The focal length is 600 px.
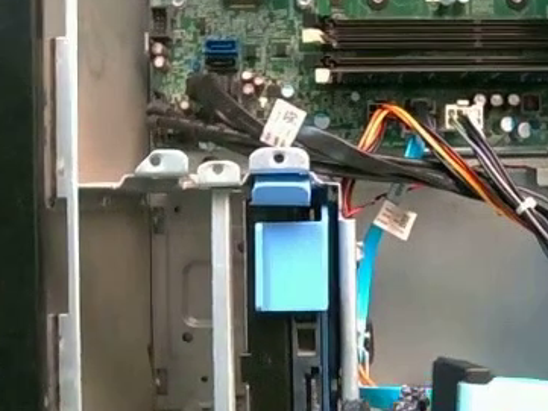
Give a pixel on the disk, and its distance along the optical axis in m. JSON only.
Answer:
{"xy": [292, 260], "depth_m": 0.177}

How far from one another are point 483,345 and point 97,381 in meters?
0.204

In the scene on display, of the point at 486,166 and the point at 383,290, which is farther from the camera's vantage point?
the point at 383,290

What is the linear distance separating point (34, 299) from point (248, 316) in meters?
0.058

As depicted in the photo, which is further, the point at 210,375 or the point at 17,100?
the point at 210,375

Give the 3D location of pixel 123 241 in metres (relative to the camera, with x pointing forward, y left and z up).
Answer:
(0.289, 0.069, -0.017)

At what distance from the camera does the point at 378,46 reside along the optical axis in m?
0.302

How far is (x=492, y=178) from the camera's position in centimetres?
25.7

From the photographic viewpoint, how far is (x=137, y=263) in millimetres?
310

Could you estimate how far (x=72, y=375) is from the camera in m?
0.173

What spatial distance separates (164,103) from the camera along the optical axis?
0.317 m

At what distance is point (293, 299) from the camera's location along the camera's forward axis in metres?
0.177

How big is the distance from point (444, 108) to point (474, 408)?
16.5 centimetres

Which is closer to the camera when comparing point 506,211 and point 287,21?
point 506,211

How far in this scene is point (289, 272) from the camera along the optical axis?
17.7 centimetres

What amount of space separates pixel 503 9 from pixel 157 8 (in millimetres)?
182

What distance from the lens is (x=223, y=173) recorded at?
0.583 feet

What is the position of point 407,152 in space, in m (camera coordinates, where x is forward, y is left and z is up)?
(0.274, -0.062, 0.025)
